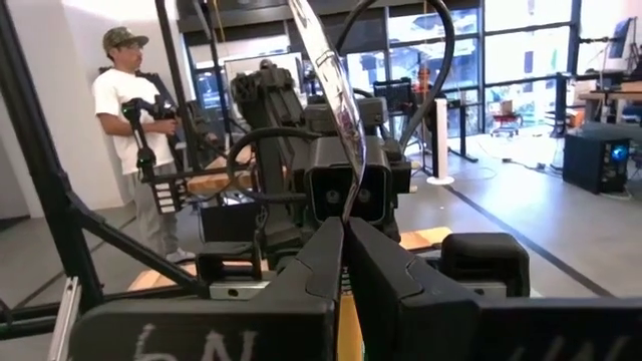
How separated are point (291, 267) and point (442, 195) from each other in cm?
339.2

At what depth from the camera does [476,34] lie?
153.21 inches

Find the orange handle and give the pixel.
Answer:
(349, 331)

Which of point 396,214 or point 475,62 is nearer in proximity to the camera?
point 396,214

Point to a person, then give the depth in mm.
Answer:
[112,92], 1727 mm

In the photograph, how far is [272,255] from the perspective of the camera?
55.7 centimetres

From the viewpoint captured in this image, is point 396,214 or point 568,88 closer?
point 396,214

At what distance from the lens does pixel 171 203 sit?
1.823 m

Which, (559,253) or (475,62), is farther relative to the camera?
(475,62)

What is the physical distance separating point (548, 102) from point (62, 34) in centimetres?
543.5

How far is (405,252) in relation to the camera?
0.079 metres

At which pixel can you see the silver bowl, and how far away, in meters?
(323, 60), 0.114 meters

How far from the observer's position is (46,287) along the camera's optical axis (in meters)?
2.367

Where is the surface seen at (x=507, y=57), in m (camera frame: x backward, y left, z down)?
(-3.926, -2.285, -1.479)

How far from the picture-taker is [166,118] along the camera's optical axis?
6.361 ft

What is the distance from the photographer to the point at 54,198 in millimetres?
538

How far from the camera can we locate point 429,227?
2598mm

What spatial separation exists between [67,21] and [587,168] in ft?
16.522

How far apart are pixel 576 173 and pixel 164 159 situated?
3.415 meters

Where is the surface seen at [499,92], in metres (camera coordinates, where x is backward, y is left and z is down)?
(-4.003, -2.226, -1.071)
